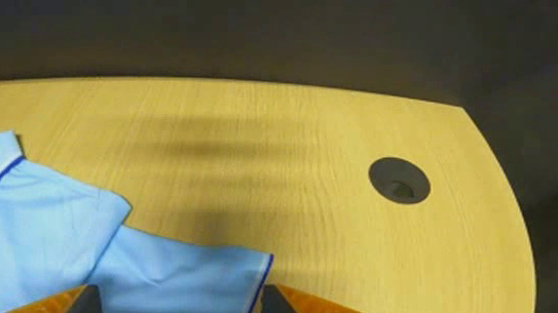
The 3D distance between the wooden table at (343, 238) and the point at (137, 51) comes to 259 millimeters.
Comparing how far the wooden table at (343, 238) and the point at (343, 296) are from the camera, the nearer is the point at (343, 296).
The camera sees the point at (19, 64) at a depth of 256 millimeters.
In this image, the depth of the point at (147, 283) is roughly 175 millimeters.
